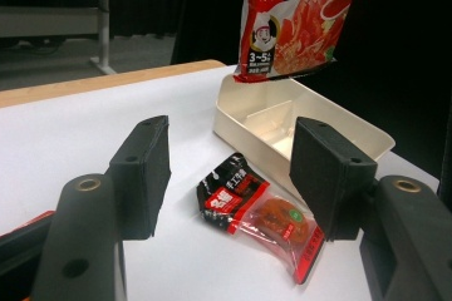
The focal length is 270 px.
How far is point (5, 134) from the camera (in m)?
0.330
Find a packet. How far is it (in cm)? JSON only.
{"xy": [239, 205], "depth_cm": 31.7}
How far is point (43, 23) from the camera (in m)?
1.512
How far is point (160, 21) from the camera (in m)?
2.545
